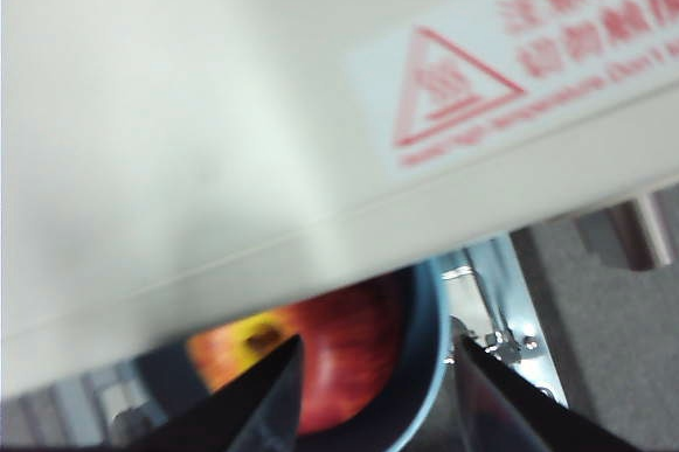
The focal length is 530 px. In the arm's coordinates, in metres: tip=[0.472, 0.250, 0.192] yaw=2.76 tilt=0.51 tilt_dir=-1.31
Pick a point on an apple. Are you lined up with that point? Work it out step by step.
Apple: pixel (339, 354)
Spot straight below the gripper: (421, 330)
Offset right in the image ≈ -0.021 m
Offset up in the image ≈ -0.006 m
Image right, in the arm's axes = (cos(yaw), sin(yaw)) = (cos(2.76), sin(2.76)) = (-0.928, 0.372)
Image up, in the arm's axes = (-sin(yaw), cos(yaw)) = (-0.372, -0.928)
Move = offset right × image right + offset up × image up = -0.021 × (-0.928, 0.372) + (-0.006) × (-0.372, -0.928) = (0.022, -0.002) m
New position = tip + move = (0.472, 0.250) + (0.022, -0.002) = (0.494, 0.248) m
Length of the move = √(0.022² + (-0.002)²) = 0.022 m
Lined up (within 0.02 m)? 0.022 ≥ 0.02, so no
